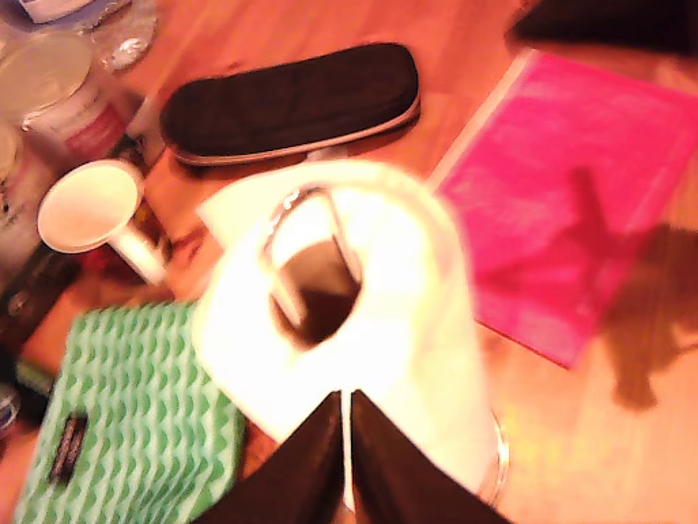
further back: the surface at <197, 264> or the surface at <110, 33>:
the surface at <110, 33>
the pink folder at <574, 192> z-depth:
49.6 cm
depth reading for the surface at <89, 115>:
51.4 cm
